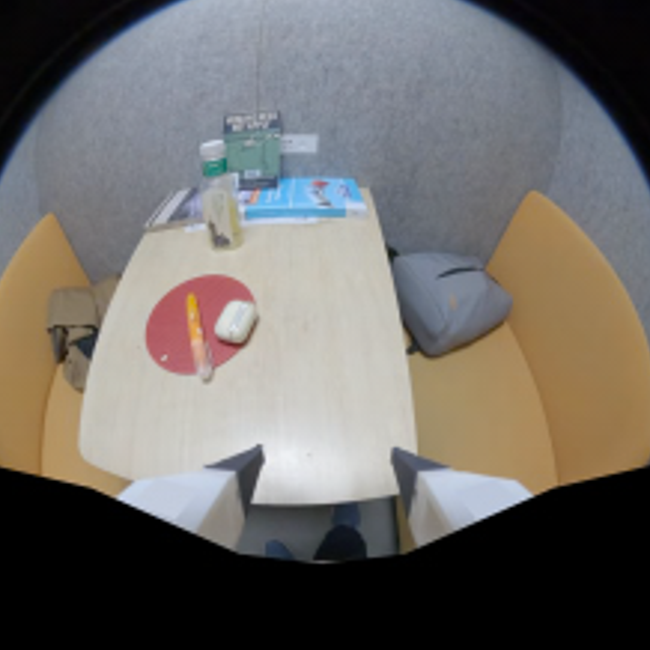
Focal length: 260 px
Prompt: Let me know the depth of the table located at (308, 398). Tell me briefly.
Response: About 281 mm.

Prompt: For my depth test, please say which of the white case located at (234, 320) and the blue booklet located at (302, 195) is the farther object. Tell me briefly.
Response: The farther one is the blue booklet.

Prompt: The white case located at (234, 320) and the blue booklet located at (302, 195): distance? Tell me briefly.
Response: Close to 377 mm.

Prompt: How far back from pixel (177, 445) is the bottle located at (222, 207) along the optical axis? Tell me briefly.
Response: The bottle located at (222, 207) is farther by 136 mm.

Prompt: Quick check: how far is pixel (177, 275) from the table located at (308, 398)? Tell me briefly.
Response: ~311 mm

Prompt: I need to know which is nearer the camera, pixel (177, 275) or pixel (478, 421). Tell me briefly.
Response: Pixel (177, 275).

